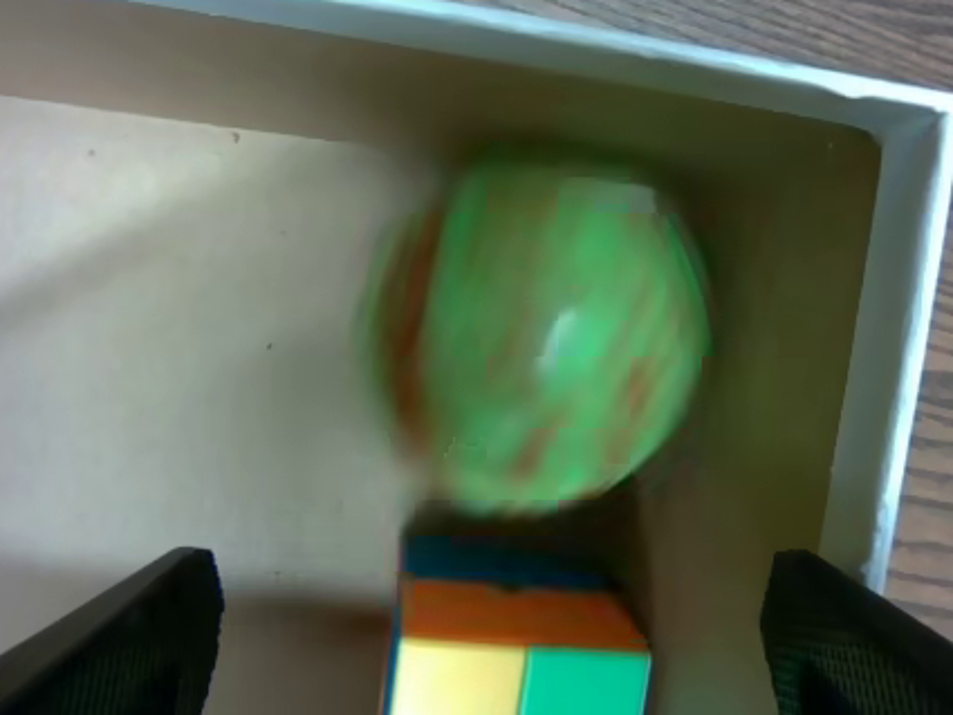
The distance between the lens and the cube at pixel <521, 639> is 13.8 centimetres.
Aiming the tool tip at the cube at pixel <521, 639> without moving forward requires 0.8 centimetres right and 4.1 centimetres down.
